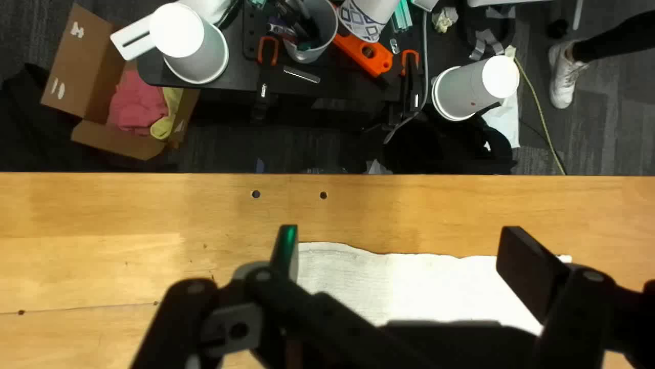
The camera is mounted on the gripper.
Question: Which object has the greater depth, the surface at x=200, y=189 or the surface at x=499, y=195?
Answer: The surface at x=499, y=195

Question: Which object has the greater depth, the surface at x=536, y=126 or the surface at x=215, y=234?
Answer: The surface at x=536, y=126

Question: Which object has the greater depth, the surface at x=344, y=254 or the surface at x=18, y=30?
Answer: The surface at x=18, y=30

